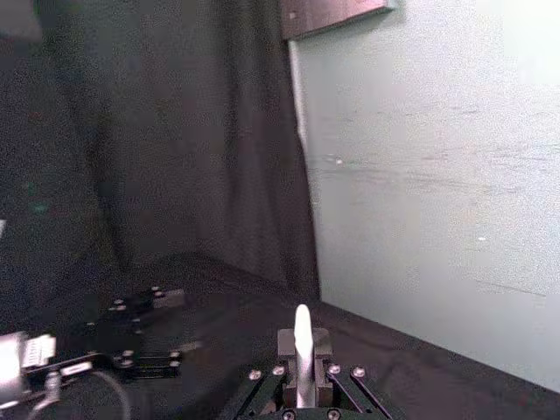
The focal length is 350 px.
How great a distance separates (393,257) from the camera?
80.6cm

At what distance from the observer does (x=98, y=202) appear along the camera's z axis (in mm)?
724

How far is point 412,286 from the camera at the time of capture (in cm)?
79.2

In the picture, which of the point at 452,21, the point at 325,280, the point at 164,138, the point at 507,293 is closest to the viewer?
the point at 452,21

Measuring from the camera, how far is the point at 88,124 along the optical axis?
685 millimetres

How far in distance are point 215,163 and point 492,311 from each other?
0.681m

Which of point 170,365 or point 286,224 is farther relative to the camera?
point 286,224

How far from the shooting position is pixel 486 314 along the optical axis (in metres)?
0.689

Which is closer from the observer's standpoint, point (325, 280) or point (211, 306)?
point (211, 306)

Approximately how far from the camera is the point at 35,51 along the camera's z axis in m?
0.608

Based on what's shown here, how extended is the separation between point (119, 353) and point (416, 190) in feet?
2.036

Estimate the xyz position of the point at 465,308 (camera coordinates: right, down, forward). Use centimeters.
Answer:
(39.0, 20.5, 71.5)

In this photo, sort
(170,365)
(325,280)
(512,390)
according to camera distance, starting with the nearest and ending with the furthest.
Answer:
(170,365) → (512,390) → (325,280)

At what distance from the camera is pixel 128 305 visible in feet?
1.222

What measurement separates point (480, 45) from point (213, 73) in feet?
1.755

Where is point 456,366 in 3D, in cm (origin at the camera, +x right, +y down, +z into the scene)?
(20.5, 18.1, 39.6)

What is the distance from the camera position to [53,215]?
674 mm

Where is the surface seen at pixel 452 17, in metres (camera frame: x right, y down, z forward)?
(0.300, -0.334, 0.591)

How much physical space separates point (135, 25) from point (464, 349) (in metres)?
0.972

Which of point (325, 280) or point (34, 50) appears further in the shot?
point (325, 280)

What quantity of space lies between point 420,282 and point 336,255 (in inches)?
9.05

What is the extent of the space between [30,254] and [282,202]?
0.558 metres

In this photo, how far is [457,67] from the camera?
60.7 centimetres
